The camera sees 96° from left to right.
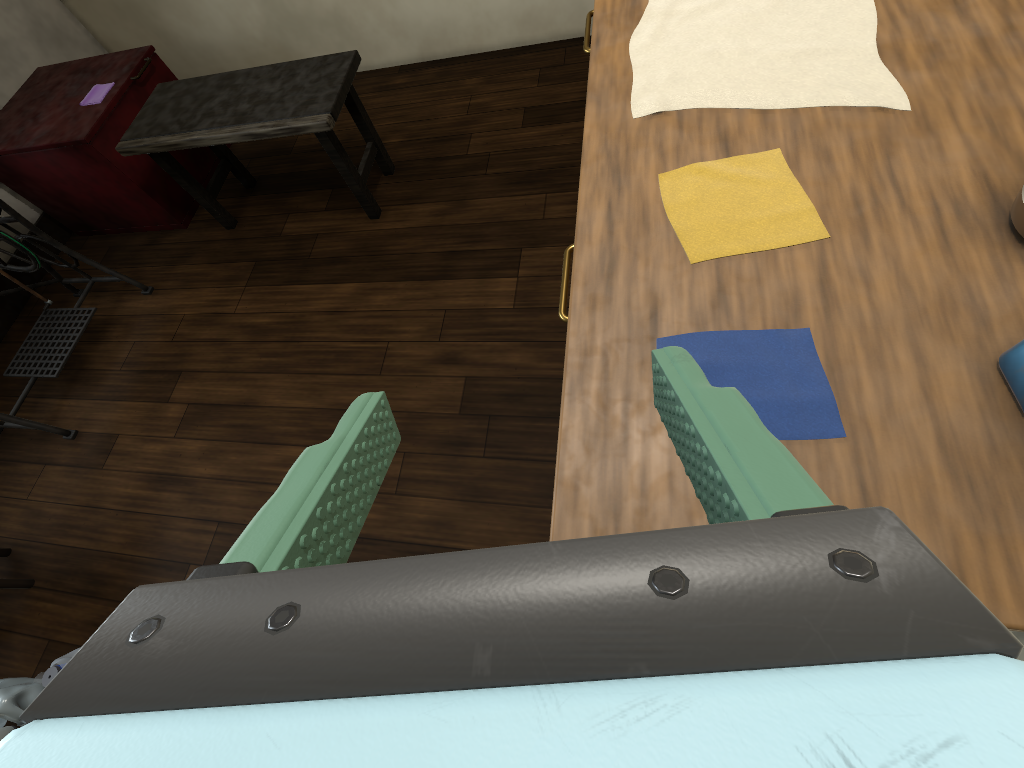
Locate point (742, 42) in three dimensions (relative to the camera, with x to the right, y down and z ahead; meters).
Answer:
(0.311, -0.461, 0.621)

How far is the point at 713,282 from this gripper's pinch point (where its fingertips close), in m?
0.399

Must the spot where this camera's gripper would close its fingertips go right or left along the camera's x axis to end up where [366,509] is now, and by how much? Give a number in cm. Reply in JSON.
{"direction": "left", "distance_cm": 4.3}

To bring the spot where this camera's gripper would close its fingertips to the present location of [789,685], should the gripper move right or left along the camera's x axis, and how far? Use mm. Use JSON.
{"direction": "right", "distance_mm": 24}

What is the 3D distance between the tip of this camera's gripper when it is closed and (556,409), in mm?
1172

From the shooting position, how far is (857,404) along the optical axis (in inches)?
15.61

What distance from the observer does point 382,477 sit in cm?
14.2

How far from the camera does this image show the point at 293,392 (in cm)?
153.9

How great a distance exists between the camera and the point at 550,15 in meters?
1.987

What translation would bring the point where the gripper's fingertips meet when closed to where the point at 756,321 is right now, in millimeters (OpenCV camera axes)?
(236, -65, 295)

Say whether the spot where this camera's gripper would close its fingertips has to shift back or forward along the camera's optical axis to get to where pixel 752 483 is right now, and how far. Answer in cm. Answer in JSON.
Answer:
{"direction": "back", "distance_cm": 6.9}

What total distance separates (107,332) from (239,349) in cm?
68.2

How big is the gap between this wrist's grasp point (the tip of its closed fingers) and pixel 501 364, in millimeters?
1267

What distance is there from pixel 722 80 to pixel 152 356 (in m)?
2.029

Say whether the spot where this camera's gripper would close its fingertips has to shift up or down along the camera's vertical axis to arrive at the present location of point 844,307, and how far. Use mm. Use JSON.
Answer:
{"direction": "up", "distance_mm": 77}

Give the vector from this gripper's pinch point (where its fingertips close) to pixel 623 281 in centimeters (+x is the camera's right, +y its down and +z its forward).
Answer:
(11.9, -11.5, 34.7)

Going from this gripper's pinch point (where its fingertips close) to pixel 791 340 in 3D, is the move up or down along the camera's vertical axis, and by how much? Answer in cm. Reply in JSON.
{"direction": "up", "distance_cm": 4.5}

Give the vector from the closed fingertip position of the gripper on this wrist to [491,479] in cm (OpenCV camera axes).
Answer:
(-5.9, 25.9, 111.6)

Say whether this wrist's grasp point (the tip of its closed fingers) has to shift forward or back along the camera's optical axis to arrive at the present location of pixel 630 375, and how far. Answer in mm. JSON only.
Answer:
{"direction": "forward", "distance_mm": 299}

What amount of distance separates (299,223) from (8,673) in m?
1.703
